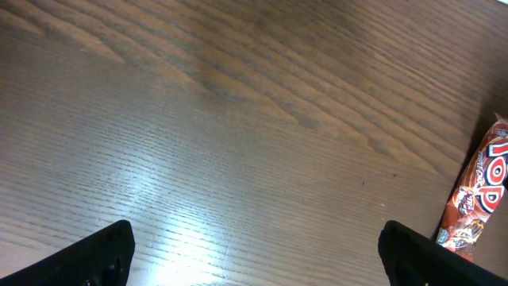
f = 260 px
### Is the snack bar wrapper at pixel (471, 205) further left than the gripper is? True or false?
False.

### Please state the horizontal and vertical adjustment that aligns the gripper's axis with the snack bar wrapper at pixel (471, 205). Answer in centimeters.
24.3 cm right / 11.7 cm down.

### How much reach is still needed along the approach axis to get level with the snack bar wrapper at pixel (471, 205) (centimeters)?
15.8 cm.

